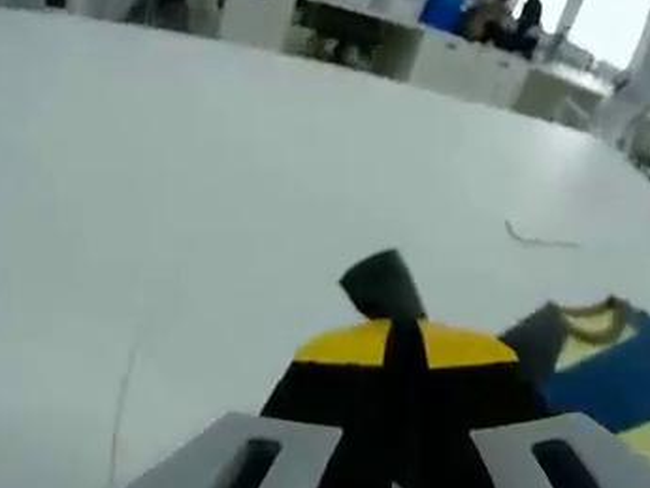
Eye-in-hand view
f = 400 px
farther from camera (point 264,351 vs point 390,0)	point 390,0
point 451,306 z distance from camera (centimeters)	40.2
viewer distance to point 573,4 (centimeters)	445.1
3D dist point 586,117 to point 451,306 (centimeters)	220.3
